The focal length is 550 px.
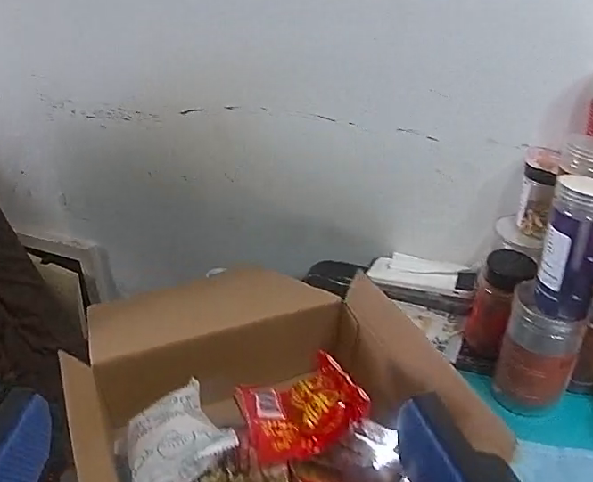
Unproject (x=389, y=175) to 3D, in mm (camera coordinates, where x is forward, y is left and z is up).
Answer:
(686, -119, 83)

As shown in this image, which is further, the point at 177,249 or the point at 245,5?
the point at 177,249

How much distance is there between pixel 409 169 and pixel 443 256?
0.125 m

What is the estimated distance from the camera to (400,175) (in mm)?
680

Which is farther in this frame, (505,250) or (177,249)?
(177,249)

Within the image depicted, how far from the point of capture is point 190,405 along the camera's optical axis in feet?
1.259

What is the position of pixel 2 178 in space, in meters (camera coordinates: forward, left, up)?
(0.985, 0.589, 0.130)

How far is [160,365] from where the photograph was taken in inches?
17.47

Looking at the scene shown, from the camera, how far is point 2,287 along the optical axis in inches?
32.85

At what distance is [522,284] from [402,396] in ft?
0.563

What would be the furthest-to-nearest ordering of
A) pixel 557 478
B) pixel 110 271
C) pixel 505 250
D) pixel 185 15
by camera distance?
1. pixel 110 271
2. pixel 185 15
3. pixel 505 250
4. pixel 557 478

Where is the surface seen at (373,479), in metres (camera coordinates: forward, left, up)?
(0.369, -0.060, -0.172)

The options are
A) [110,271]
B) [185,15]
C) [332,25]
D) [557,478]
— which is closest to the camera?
[557,478]

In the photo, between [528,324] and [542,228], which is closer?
[528,324]

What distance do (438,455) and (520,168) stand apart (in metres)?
0.584

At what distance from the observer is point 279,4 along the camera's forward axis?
633 mm

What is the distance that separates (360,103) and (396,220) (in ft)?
0.523

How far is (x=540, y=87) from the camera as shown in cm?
56.1

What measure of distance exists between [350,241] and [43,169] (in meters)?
0.581

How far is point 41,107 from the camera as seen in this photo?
2.817ft

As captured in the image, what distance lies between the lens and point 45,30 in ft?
2.553

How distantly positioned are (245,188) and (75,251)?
406mm

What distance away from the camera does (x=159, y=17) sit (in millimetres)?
700
